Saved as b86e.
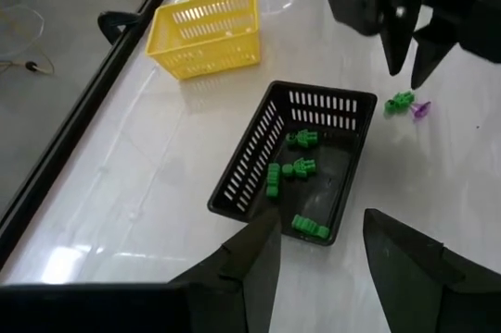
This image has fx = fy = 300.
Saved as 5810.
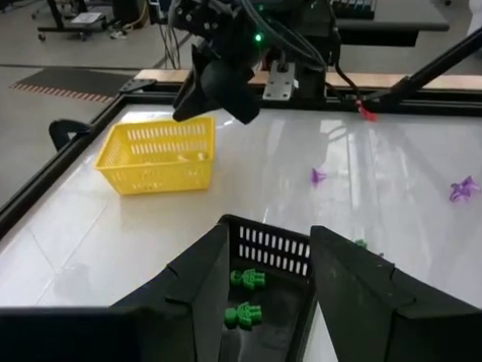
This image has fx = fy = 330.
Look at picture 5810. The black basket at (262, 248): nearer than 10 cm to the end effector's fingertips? No.
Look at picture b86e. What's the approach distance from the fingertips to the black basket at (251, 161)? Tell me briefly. 18.4 cm or so.
